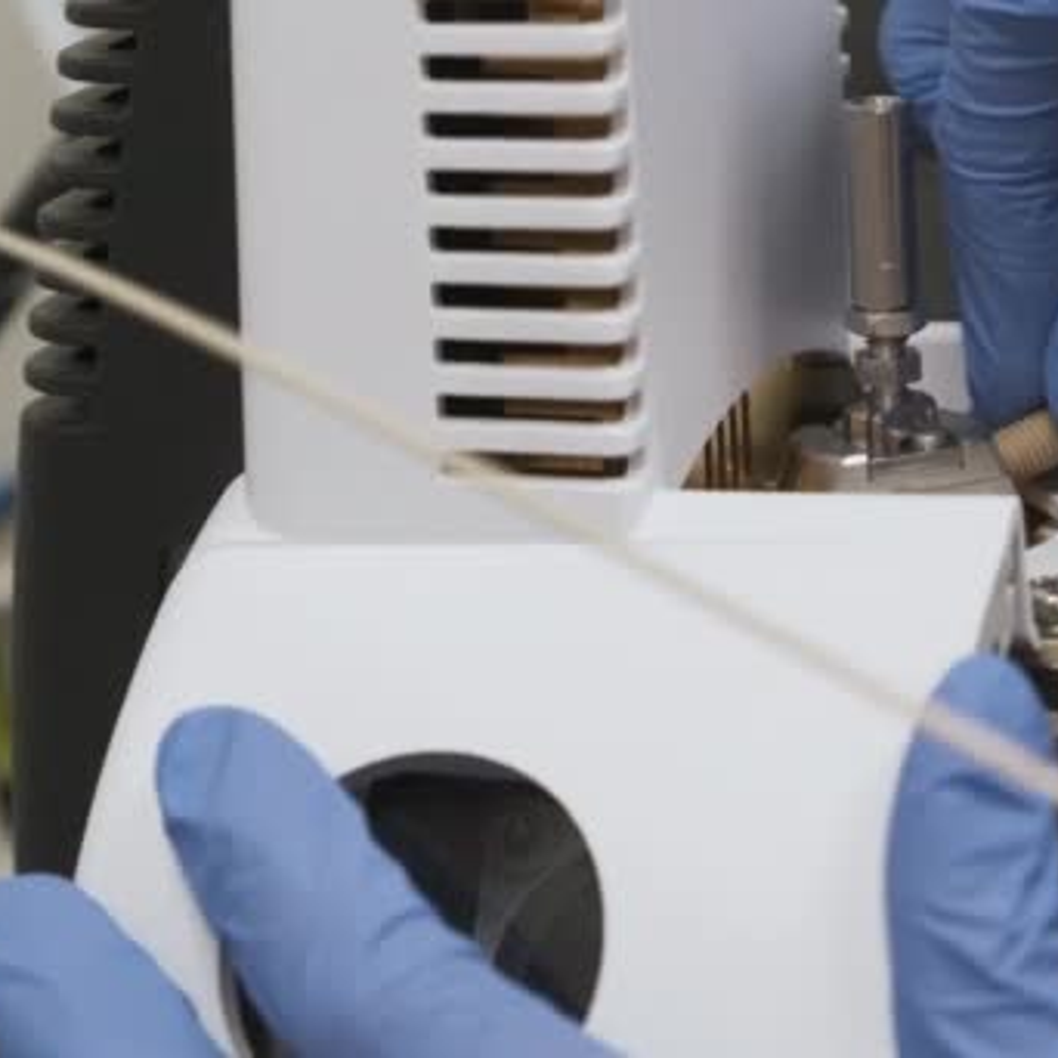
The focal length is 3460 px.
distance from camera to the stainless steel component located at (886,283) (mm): 471
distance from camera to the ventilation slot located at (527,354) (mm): 413
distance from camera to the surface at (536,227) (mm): 405
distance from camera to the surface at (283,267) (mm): 412
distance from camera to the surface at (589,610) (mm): 408
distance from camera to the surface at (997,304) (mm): 486
